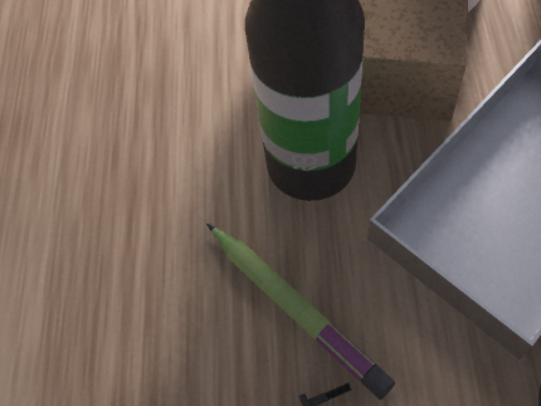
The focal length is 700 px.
Which one is deeper in the image, the tray @ (529, 194) or the point at (322, 81)?
The tray @ (529, 194) sits farther back.
How much is the distance from the bolt @ (322, 397) to the point at (537, 130)? I need it in cm.
Somewhere around 22.8 cm.
I want to know how far the point at (368, 88) is from the camera. I need it in cm.
Close to 45.1 cm.
What's the depth of the point at (472, 115) in this frame? I need it in cm.
About 43.8 cm.
Need depth of the bolt @ (322, 397) from the camera. I need it in cm.
Its depth is about 38.7 cm.
Camera-to-point at (468, 177) range? I need it in cm.
Roughly 44.7 cm.
I need the actual distance from the tray @ (529, 194) to the point at (368, 88), not the on-screen one. I need it in cm.
It's about 12.3 cm.
